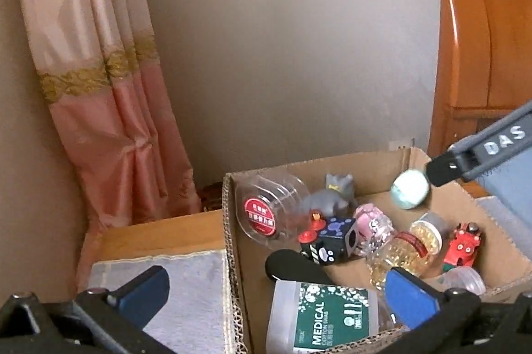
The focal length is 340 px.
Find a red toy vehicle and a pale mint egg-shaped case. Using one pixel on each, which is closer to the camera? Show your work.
Red toy vehicle: at (462, 246), depth ~ 27.6 cm
Pale mint egg-shaped case: at (411, 189), depth ~ 39.8 cm
Depths: 27.6 < 39.8
Closer to the camera: red toy vehicle
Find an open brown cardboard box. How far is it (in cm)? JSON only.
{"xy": [506, 243], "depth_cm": 26.2}
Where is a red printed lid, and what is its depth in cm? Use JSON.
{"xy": [268, 209], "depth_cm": 34.0}
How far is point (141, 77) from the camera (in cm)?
61.4
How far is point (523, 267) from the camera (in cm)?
23.7
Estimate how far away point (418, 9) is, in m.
0.80
